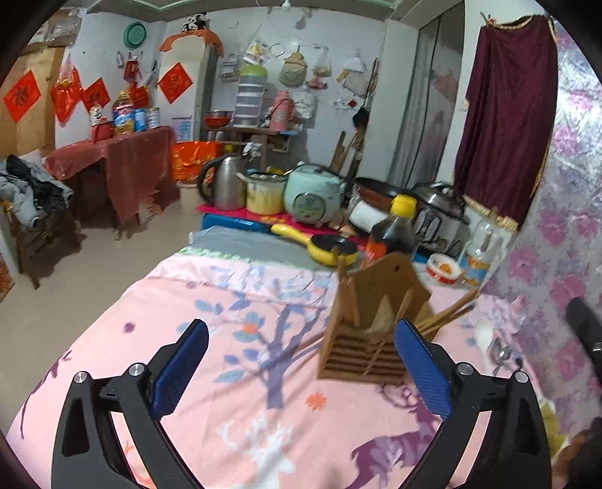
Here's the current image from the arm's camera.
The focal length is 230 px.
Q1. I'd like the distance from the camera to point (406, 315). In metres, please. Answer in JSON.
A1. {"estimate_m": 0.317}

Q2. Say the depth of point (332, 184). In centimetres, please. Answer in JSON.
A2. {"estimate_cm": 79.6}

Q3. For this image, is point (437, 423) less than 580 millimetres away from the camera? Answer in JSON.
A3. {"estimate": true}

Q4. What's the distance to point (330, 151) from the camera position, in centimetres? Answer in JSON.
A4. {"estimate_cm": 214.5}

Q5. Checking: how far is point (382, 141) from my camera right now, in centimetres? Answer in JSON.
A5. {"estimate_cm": 186.7}

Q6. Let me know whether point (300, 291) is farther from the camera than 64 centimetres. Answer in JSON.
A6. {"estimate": false}

